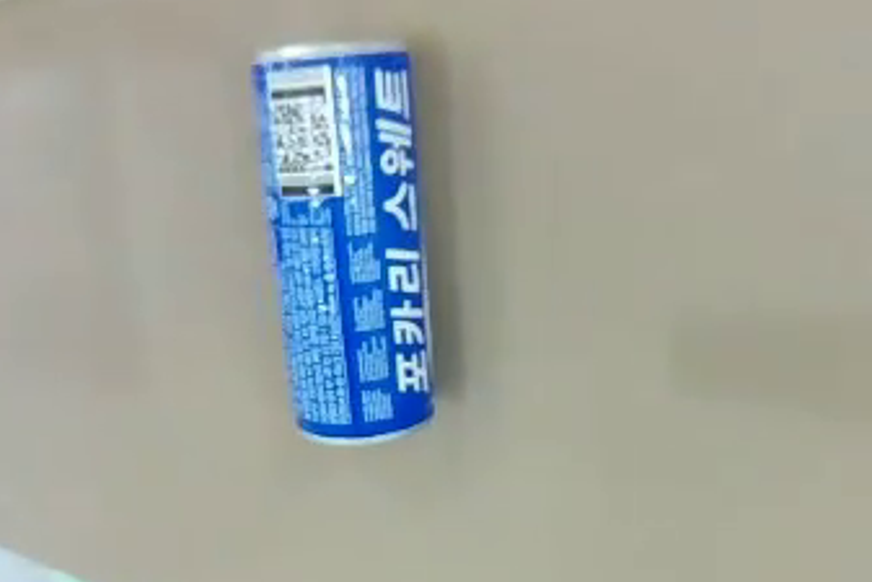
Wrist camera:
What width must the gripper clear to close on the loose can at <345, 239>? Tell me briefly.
That'd be about 5.3cm.
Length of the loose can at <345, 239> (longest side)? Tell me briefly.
13.8cm.
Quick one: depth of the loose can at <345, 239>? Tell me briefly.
About 30.4cm.
